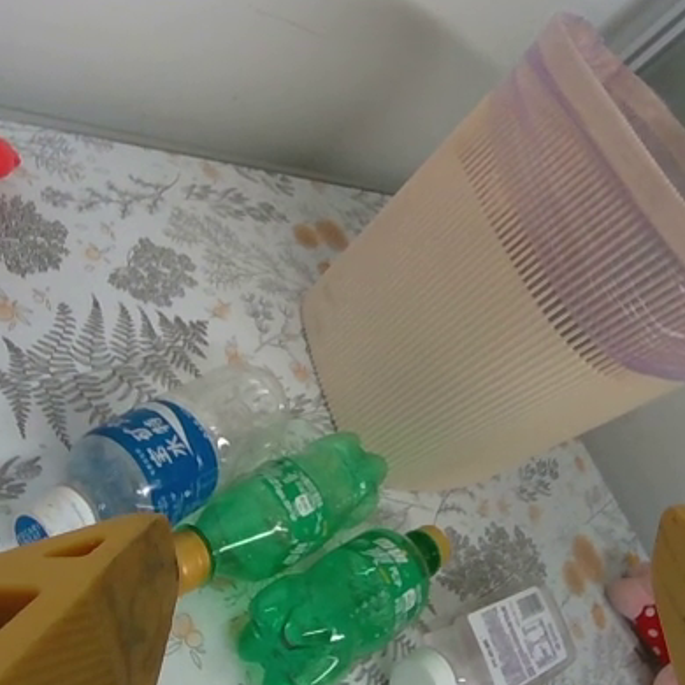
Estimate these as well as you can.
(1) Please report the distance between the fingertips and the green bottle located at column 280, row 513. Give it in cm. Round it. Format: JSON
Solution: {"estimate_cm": 30}
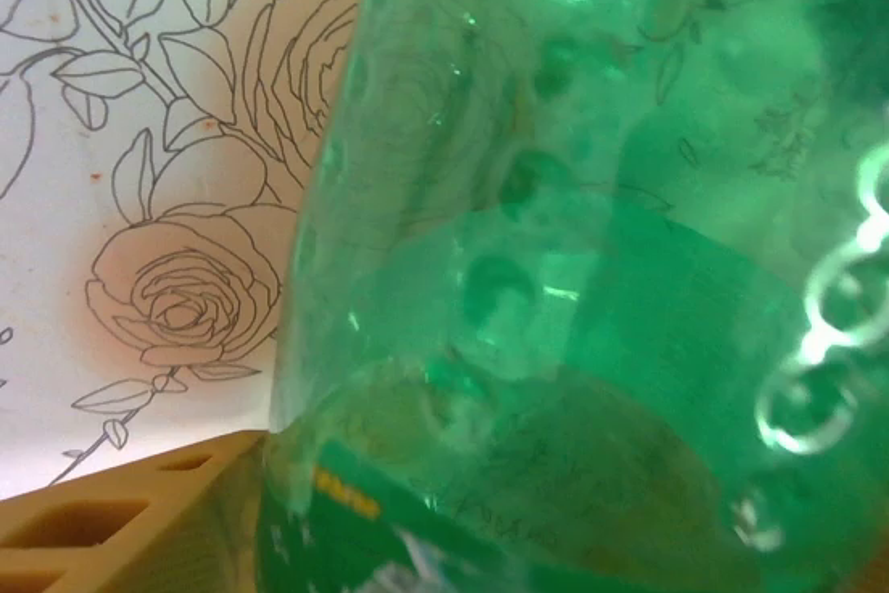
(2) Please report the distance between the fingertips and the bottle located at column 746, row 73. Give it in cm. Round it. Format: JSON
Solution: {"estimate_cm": 6}
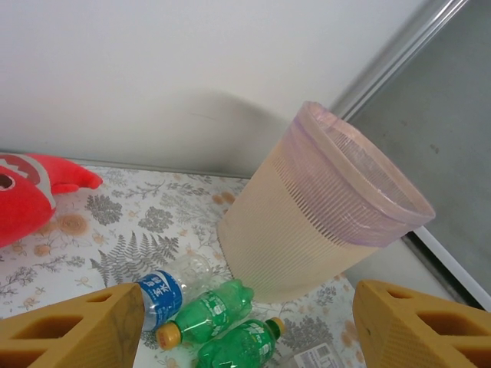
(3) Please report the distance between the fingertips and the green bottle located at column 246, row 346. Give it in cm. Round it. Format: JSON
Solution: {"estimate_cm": 36}
